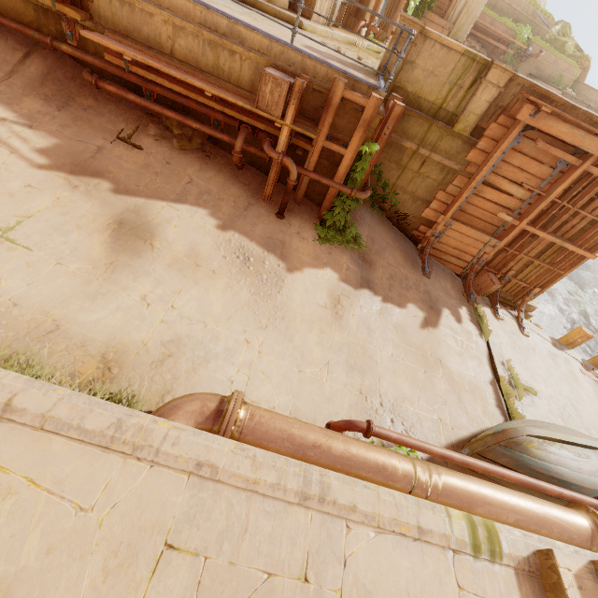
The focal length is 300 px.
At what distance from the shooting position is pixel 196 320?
16.8 feet

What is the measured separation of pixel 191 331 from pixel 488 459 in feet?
18.3

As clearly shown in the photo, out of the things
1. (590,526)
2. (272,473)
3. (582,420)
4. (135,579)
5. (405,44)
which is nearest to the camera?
(135,579)

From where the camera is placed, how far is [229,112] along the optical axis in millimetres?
6438

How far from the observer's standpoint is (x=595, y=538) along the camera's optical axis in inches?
165

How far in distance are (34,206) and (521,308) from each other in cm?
1363

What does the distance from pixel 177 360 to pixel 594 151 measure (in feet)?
33.8

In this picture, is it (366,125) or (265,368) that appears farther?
(366,125)

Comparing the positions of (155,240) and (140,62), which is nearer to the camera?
(155,240)

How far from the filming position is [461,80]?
7219mm

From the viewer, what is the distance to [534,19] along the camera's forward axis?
2088 cm

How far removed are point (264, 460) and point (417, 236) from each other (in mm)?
8965

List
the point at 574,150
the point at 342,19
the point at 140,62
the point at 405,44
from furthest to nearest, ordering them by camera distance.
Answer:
the point at 342,19
the point at 574,150
the point at 140,62
the point at 405,44

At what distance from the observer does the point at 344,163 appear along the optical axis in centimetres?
677

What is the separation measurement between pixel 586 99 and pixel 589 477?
34.8 meters

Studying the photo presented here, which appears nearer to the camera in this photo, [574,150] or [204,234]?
[204,234]

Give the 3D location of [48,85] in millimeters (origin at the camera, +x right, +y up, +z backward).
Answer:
(-5251, 4468, -6258)

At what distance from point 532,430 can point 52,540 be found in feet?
22.0

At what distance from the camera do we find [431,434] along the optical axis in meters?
5.73

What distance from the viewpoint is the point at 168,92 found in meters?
6.54

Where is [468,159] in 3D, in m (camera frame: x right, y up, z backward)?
(4.60, 3.79, -8.12)

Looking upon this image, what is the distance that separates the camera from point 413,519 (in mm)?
2848

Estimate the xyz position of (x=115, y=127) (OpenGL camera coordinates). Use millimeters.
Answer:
(-4011, 3745, -6531)
